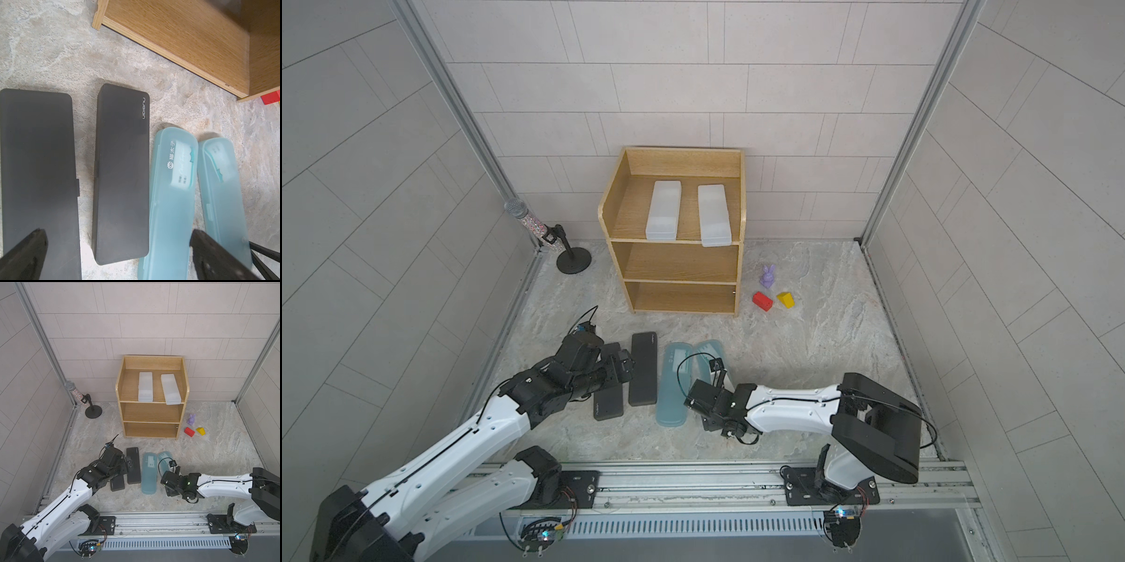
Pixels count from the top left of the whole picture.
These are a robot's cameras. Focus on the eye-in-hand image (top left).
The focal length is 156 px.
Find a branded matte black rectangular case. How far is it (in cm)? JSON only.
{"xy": [121, 170], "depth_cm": 19.0}
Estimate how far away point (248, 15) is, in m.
0.327
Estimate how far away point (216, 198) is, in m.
0.253
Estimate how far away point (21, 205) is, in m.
0.148
